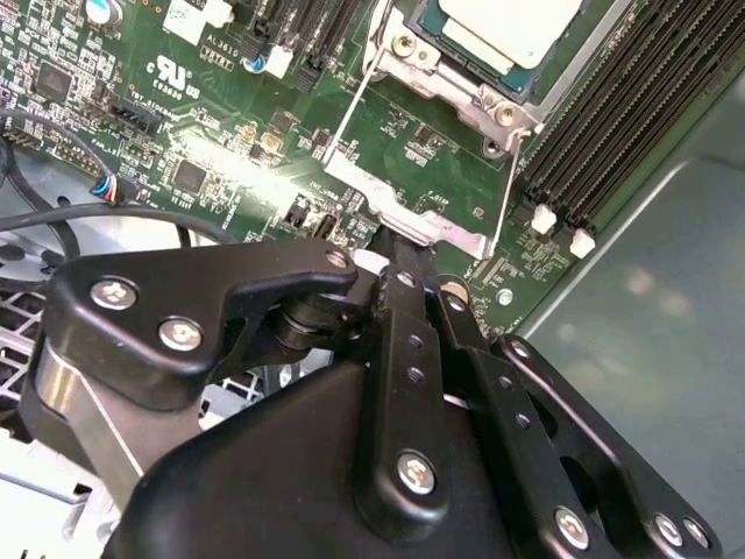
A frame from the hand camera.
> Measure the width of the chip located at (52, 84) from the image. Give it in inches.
0.5 inches
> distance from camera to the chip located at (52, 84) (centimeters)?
17.4 centimeters
